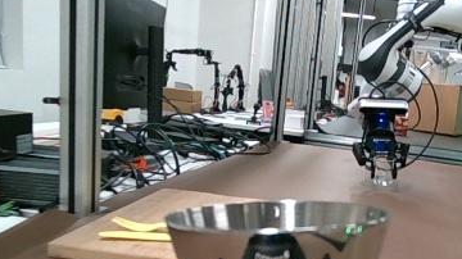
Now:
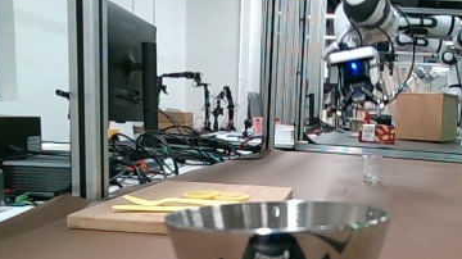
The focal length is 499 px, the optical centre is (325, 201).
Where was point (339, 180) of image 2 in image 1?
[346, 184]
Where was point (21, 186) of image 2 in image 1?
[6, 193]
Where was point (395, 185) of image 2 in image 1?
[407, 198]
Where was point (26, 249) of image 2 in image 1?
out of view
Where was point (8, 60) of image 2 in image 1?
[15, 27]
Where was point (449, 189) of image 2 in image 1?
out of view
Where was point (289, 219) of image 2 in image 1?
moved
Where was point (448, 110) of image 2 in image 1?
out of view
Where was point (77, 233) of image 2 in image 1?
out of view
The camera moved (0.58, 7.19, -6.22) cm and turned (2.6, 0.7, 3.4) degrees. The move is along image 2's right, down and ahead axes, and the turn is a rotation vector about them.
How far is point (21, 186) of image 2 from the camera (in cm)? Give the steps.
In image 1: (6, 193)
Lens distortion: small
Corrected for the turn = (6, 193) rotated by (-2.6, -0.7, -3.4) degrees = (-2, 235)
Disparity in y = 235 - 186 = 49 px
Pixels from centre = 235 - 201 = 34 px
Depth = (focal length * move down - pixels from centre * move ahead) / disparity = (499 * 7.19 - 34 * (-6.22)) / 49 = (3587.81 - (-211.48)) / 49 = 3799.29 / 49 = 77.5 cm
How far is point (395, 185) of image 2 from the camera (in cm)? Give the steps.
In image 1: (407, 198)
Lens distortion: small
Corrected for the turn = (407, 198) rotated by (-2.6, -0.7, -3.4) degrees = (401, 216)
Disparity in y = 216 - 185 = 31 px
Pixels from centre = 216 - 201 = 15 px
Depth = (focal length * move down - pixels from centre * move ahead) / disparity = (499 * 7.19 - 15 * (-6.22)) / 31 = (3587.81 - (-93.3)) / 31 = 3681.11 / 31 = 118.7 cm
